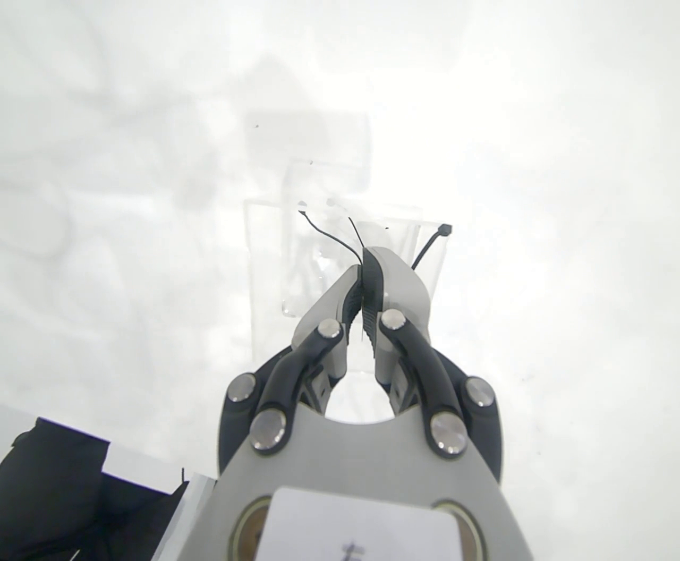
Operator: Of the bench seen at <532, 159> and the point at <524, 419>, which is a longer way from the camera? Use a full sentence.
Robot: Measured from the camera, the farther of the bench seen at <532, 159> and the point at <524, 419> is the point at <524, 419>.
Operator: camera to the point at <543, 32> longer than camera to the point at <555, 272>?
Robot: nope
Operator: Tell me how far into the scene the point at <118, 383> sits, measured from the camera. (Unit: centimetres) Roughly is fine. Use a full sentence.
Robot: Seen from the camera, the point at <118, 383> lies at a depth of 20 cm.
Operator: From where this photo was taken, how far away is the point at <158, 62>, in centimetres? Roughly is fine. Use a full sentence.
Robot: In this image, the depth of the point at <158, 62> is roughly 12 cm.
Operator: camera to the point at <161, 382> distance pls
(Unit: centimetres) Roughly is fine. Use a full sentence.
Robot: Seen from the camera, the point at <161, 382> lies at a depth of 20 cm.
